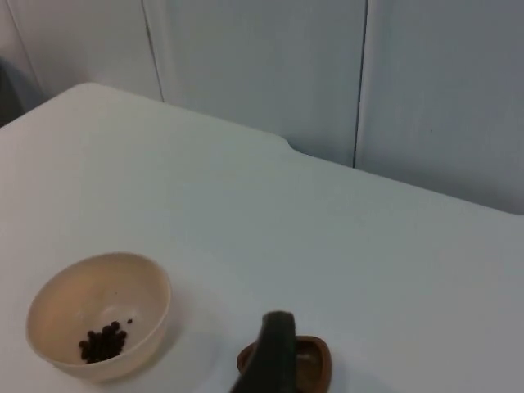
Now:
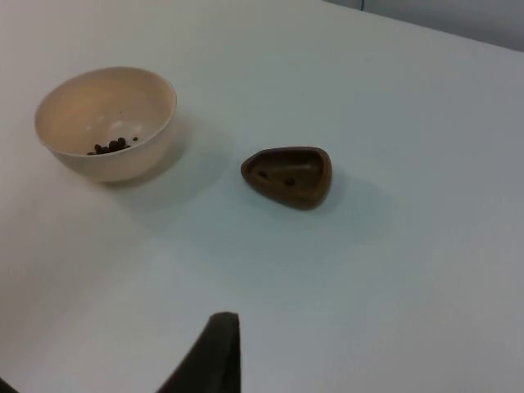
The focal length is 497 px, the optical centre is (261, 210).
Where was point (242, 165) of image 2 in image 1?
[238, 357]
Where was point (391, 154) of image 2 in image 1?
[392, 335]
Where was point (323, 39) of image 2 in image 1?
[316, 198]
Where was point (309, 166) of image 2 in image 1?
[308, 356]
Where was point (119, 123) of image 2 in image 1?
[113, 307]
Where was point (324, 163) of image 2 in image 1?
[323, 357]
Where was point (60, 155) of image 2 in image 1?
[50, 366]
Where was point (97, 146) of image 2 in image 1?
[90, 333]
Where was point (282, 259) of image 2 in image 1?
out of view
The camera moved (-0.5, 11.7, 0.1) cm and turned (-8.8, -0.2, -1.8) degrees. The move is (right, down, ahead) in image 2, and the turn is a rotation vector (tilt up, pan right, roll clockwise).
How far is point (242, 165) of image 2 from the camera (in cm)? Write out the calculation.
Match in image 1: (238, 357)
Lens distortion: small
With the camera's turn undone = (238, 357) rotated by (8.8, 0.2, 1.8) degrees = (237, 276)
Shift in y = 276 − 165 = 111 px
Pixels from centre = 276 − 210 = 66 px
Depth = (focal length × move down − pixels from centre × move ahead) / shift = (497 × 11.7 − 66 × 0.1) / 111 = (5814.9 − 6.6) / 111 = 5808.3 / 111 = 52.3 cm
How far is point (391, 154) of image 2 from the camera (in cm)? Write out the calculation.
Match in image 1: (392, 335)
Lens distortion: small
With the camera's turn undone = (392, 335) rotated by (8.8, 0.2, 1.8) degrees = (388, 260)
Shift in y = 260 − 154 = 106 px
Pixels from centre = 260 − 210 = 50 px
Depth = (focal length × move down − pixels from centre × move ahead) / shift = (497 × 11.7 − 50 × 0.1) / 106 = (5814.9 − 5) / 106 = 5809.9 / 106 = 54.8 cm
